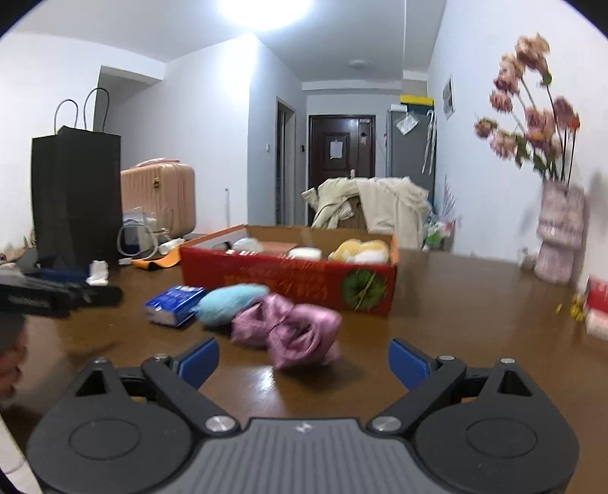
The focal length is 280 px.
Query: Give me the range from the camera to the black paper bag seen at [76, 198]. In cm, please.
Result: 41.9 cm
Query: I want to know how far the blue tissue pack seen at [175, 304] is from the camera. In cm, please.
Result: 31.9 cm
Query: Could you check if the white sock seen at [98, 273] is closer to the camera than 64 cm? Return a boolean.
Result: True
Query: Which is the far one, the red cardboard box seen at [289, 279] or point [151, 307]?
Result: The red cardboard box seen at [289, 279]
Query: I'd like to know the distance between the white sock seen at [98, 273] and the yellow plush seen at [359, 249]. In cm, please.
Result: 51.6 cm
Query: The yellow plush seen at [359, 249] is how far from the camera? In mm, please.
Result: 490 mm
